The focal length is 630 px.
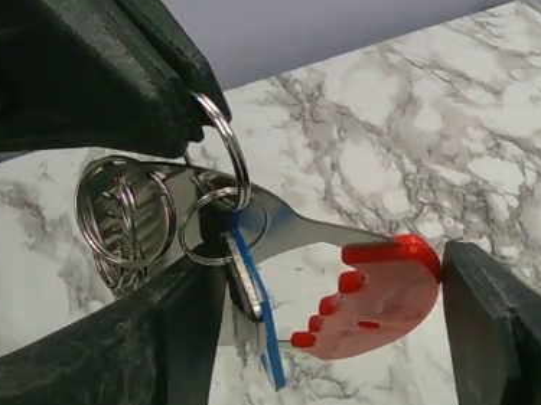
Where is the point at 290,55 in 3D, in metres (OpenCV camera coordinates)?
(0.027, -0.181, 0.767)

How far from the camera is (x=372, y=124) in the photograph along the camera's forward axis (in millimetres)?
634

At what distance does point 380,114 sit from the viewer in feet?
2.120

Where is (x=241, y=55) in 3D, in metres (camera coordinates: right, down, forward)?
(-0.031, -0.173, 0.742)

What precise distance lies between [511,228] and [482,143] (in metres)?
0.117

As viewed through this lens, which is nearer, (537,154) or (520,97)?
(537,154)

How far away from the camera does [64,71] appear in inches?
4.88

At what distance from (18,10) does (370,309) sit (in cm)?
9.8

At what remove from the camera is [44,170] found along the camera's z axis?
640mm

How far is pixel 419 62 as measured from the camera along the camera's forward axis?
2.327ft

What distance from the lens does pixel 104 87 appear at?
11.2cm

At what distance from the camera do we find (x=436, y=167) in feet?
1.890

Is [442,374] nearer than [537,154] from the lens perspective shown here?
Yes

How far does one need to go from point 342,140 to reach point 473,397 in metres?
0.517

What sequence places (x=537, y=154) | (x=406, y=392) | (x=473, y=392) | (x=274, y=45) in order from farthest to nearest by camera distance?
1. (x=274, y=45)
2. (x=537, y=154)
3. (x=406, y=392)
4. (x=473, y=392)

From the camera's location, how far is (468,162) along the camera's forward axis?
22.64 inches

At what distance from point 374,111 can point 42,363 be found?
1.949ft
